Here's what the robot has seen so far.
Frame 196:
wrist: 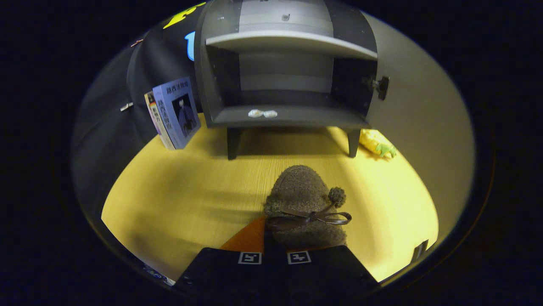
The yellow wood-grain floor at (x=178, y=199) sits 0.23 metres from the camera.
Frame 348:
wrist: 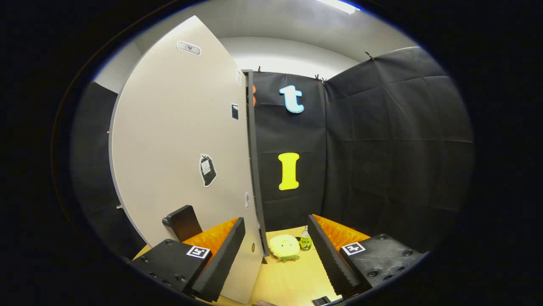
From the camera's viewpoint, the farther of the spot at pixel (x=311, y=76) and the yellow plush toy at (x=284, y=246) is the spot at pixel (x=311, y=76).
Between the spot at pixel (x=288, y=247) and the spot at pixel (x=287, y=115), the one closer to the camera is the spot at pixel (x=288, y=247).
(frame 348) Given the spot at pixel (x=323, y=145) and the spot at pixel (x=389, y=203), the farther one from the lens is the spot at pixel (x=323, y=145).
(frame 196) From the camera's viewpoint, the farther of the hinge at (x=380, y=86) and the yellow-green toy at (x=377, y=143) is the yellow-green toy.
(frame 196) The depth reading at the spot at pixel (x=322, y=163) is 0.32 metres.
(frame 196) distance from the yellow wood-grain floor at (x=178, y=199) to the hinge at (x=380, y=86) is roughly 0.48 metres
